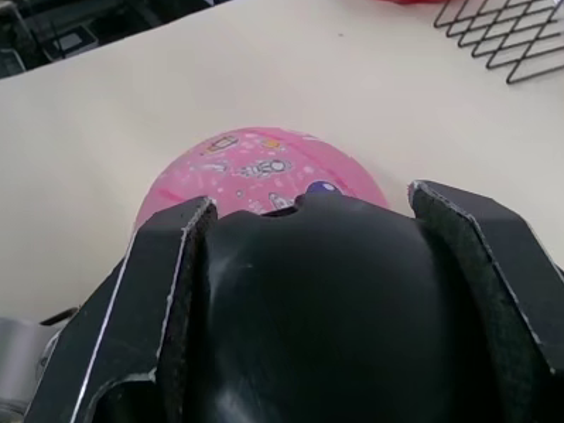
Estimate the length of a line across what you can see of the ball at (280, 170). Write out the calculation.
True span ≈ 13.1 cm
Edges: (154, 182), (358, 163)
Apparent span = √((358 - 154)² + (182 - 163)²) = 205 px
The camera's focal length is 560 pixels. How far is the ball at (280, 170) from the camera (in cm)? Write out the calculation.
Depth = focal length × true span / apparent span = 560 × 13.1 / 205 = 35.8 cm
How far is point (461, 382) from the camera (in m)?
0.07
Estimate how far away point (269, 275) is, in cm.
7.3
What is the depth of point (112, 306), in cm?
6.7
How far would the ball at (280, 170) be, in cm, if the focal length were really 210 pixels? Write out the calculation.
Depth = focal length × true span / apparent span = 210 × 13.1 / 205 = 13.4 cm
